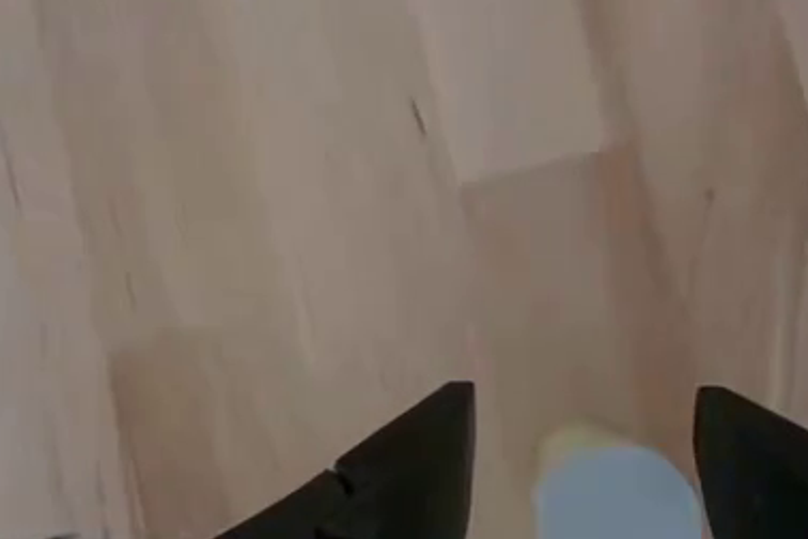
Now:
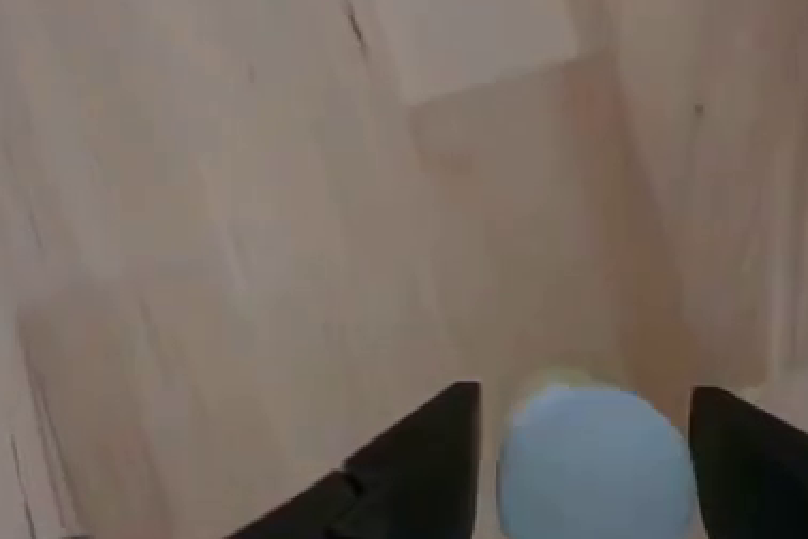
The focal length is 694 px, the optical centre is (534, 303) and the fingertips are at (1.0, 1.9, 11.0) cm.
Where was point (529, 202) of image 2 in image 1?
[559, 273]
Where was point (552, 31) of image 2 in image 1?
[584, 126]
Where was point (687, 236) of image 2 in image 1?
[696, 306]
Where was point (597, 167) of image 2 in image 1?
[620, 244]
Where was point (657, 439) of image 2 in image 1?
[668, 485]
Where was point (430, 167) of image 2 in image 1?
[476, 242]
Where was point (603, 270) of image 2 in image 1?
[622, 336]
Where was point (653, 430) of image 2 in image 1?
[664, 478]
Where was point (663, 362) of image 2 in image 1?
[673, 418]
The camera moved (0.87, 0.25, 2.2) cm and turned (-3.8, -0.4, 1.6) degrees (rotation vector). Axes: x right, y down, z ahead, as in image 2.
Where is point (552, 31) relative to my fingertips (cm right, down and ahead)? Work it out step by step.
Match in image 1: (584, 126)
Lens distortion: small
Without the rotation = (584, 126) rotated by (3.8, 0.4, -1.6) degrees = (584, 75)
Shift in y = 75 - 31 = 44 px
Pixels from centre = 75 - 303 = -228 px
Depth = (focal length * move down - pixels from centre * move ahead) / shift = (694 * 0.25 - (-228) * 2.2) / 44 = (173.5 - (-501.6)) / 44 = 675.1 / 44 = 15.3 cm
Right of the camera = (x - centre x) * depth / focal length = (552 - 534) * 15.3 / 694 = 0.4 cm
Down from the camera = (y - centre y) * depth / focal length = (31 - 303) * 15.3 / 694 = -6.0 cm
From the fingertips = (right, down, depth) - fingertips = (0.4, -6.0, 15.3) - (1.0, 1.9, 11.0) = (-0.6, -7.9, 4.3) cm
Between the fingers? no
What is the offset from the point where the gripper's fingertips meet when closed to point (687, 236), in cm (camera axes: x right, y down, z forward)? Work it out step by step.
Match in image 1: (696, 306)
Lens distortion: small
Without the rotation = (696, 306) rotated by (3.8, 0.4, -1.6) degrees = (701, 255)
Shift in y = 255 - 236 = 19 px
Pixels from centre = 255 - 303 = -48 px
Depth = (focal length * move down - pixels from centre * move ahead) / shift = (694 * 0.25 - (-48) * 2.2) / 19 = (173.5 - (-105.6)) / 19 = 279.1 / 19 = 14.7 cm
Right of the camera = (x - centre x) * depth / focal length = (687 - 534) * 14.7 / 694 = 3.2 cm
Down from the camera = (y - centre y) * depth / focal length = (236 - 303) * 14.7 / 694 = -1.4 cm
From the fingertips = (right, down, depth) - fingertips = (3.2, -1.4, 14.7) - (1.0, 1.9, 11.0) = (2.2, -3.3, 3.7) cm
Between the fingers? no
